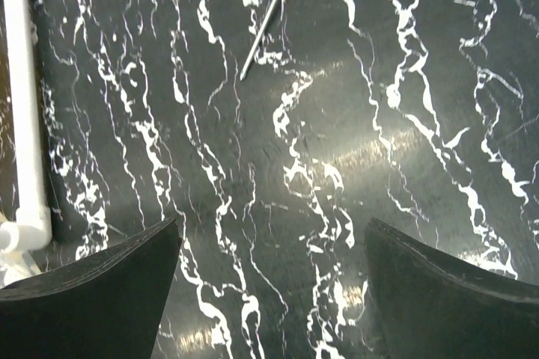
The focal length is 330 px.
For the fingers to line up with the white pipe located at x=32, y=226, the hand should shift 28 centimeters left.
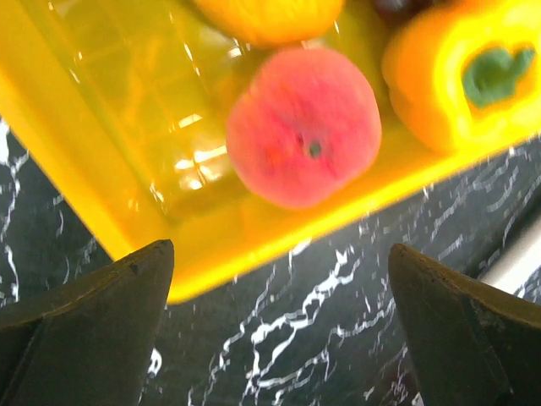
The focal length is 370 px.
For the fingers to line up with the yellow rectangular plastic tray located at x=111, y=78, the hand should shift 9 centimeters left.
